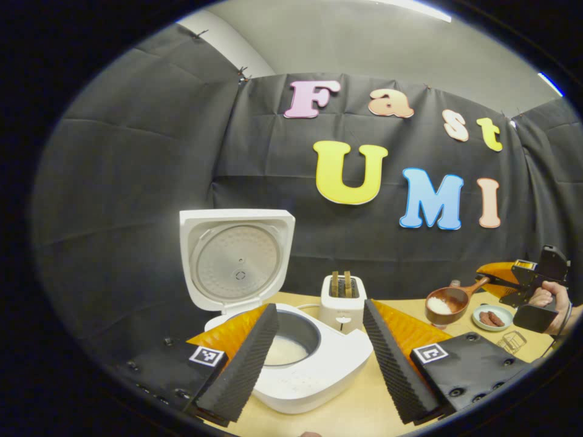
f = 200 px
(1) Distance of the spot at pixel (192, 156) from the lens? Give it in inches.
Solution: 31.5 inches
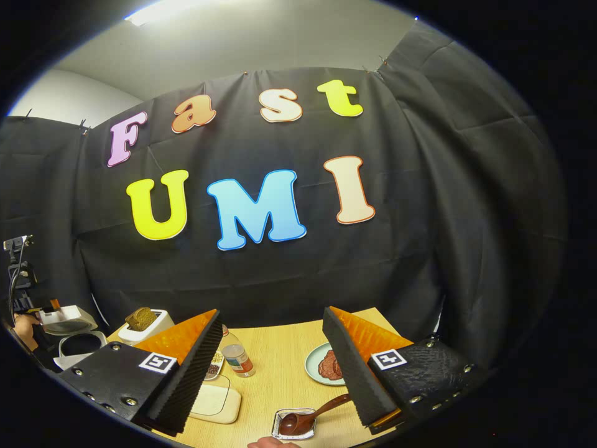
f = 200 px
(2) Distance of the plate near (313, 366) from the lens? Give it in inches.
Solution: 15.9 inches
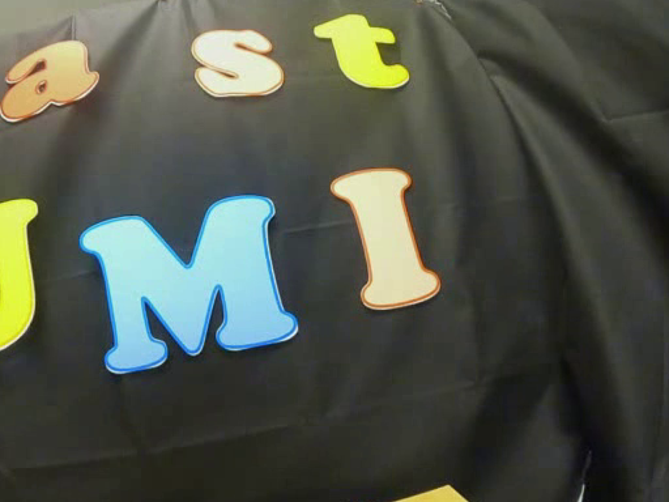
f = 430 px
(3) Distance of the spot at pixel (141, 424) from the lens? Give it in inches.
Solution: 23.6 inches
